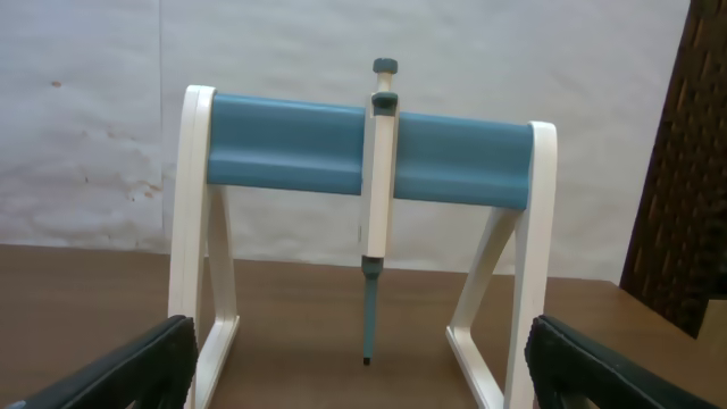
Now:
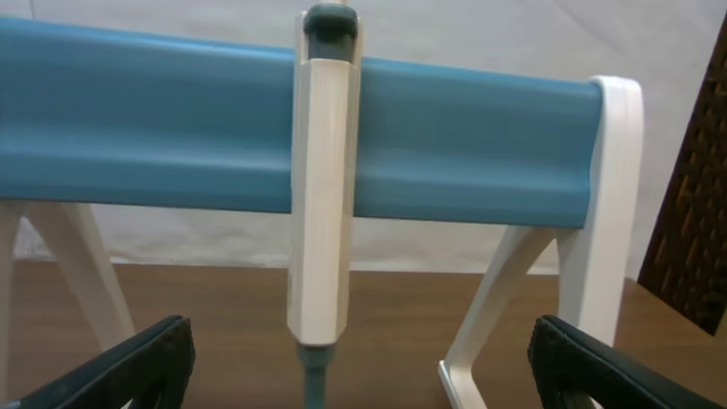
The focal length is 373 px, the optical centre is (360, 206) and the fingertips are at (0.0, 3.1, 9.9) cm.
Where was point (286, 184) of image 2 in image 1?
[356, 179]
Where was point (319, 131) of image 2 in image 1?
[379, 150]
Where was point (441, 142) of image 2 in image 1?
[442, 158]
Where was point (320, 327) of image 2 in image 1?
[377, 248]
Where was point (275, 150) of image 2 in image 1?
[350, 161]
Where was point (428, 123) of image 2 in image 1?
[435, 147]
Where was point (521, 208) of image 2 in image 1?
[487, 195]
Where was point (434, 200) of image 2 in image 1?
[438, 190]
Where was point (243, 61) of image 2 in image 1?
[338, 114]
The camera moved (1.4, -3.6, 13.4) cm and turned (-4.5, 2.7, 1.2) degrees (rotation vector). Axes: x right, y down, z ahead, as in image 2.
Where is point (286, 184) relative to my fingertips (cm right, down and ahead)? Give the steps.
In image 1: (356, 179)
Lens distortion: small
Without the rotation = (356, 179) rotated by (4.5, -2.7, -1.2) degrees = (337, 150)
Shift in x = 337 - 286 = 51 px
Pixels from centre = 337 - 360 = -23 px
Depth = (focal length * move right - pixels from centre * move ahead) / shift = (373 * 1.4 - (-23) * 13.4) / 51 = (522.2 - (-308.2)) / 51 = 830.4 / 51 = 16.3 cm
Right of the camera = (x - centre x) * depth / focal length = (286 - 360) * 16.3 / 373 = -3.2 cm
Down from the camera = (y - centre y) * depth / focal length = (184 - 206) * 16.3 / 373 = -1.0 cm
From the fingertips = (right, down, depth) - fingertips = (-3.2, -1.0, 16.3) - (0.0, 3.1, 9.9) = (-3.2, -4.1, 6.4) cm
Would closing now pinch that exact spot? no
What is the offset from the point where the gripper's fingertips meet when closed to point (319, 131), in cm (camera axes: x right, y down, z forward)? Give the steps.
In image 1: (379, 150)
Lens distortion: small
Without the rotation = (379, 150) rotated by (4.5, -2.7, -1.2) degrees = (360, 120)
Shift in x = 360 - 319 = 41 px
Pixels from centre = 360 - 360 = 0 px
Depth = (focal length * move right - pixels from centre * move ahead) / shift = (373 * 1.4 - 0 * 13.4) / 41 = (522.2 - 0) / 41 = 522.2 / 41 = 12.7 cm
Right of the camera = (x - centre x) * depth / focal length = (319 - 360) * 12.7 / 373 = -1.4 cm
Down from the camera = (y - centre y) * depth / focal length = (131 - 206) * 12.7 / 373 = -2.6 cm
From the fingertips = (right, down, depth) - fingertips = (-1.4, -2.6, 12.7) - (0.0, 3.1, 9.9) = (-1.4, -5.7, 2.8) cm
Would closing now pinch that exact spot? no
